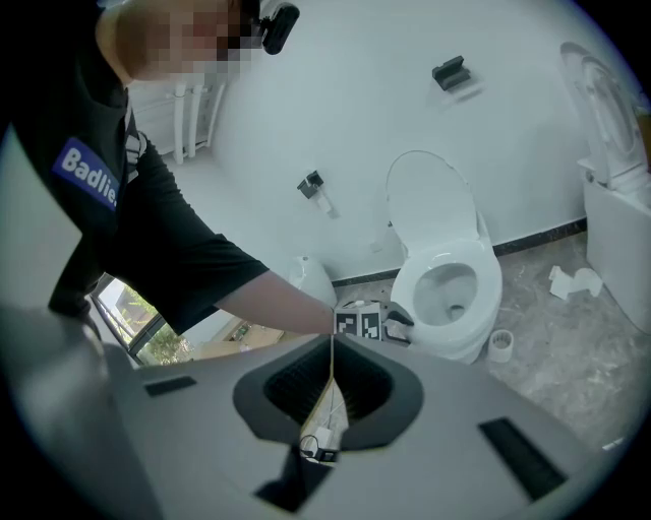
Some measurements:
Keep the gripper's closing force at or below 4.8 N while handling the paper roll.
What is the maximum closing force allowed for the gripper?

4.8 N

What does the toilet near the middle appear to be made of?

White glazed ceramic

In this picture, how far from the camera is the lid seen at (430, 202)? I need it in metres. Just the number.

0.539

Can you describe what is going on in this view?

A person in a black short-sleeved top is reaching down in a room with white walls and two white toilets. A paper roll and some loose white paper lie on the grey floor, and dark holders are mounted on the wall. Part of a grey gripper fills the bottom of the view.

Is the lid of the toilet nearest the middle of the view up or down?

Up

